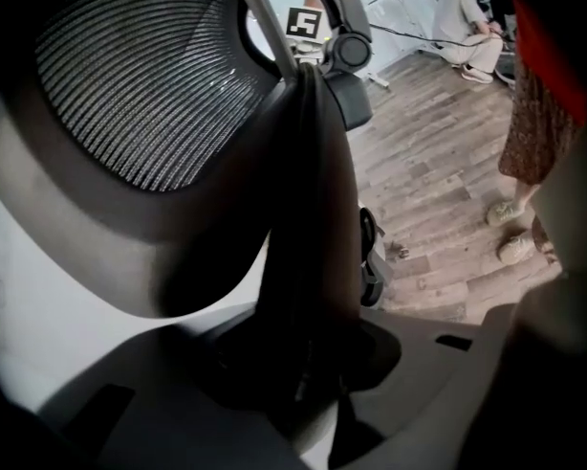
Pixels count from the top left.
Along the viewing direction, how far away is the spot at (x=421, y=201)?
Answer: Looks like 74.2 centimeters.
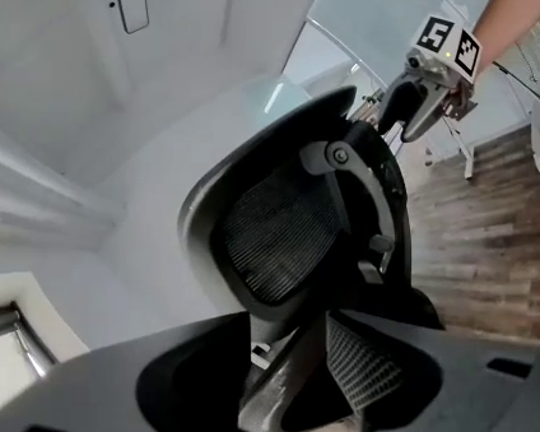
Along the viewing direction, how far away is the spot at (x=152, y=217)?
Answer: Looks like 190.5 centimeters.
